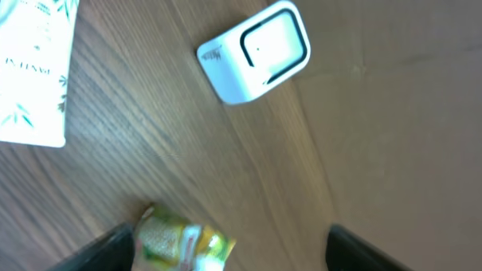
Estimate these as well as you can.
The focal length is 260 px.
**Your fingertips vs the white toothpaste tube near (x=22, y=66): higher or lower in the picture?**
lower

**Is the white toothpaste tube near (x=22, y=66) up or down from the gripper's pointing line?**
up

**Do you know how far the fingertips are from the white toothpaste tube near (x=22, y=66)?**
~22.7 centimeters

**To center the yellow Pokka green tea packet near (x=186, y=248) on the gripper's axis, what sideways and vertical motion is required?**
3.6 centimeters left; 9.9 centimeters down

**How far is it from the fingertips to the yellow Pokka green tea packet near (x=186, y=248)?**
~13.7 centimeters

